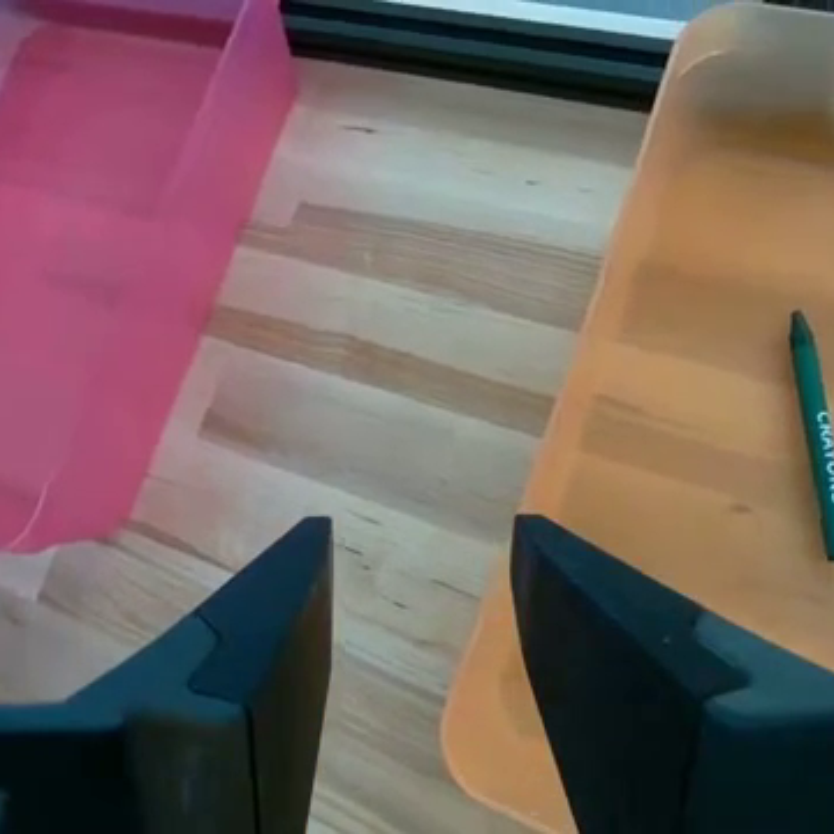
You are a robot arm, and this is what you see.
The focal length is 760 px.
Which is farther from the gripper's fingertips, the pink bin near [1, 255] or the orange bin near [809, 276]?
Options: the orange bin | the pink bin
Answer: the pink bin
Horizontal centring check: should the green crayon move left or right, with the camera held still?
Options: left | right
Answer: left
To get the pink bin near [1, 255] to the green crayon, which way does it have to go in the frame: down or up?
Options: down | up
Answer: down
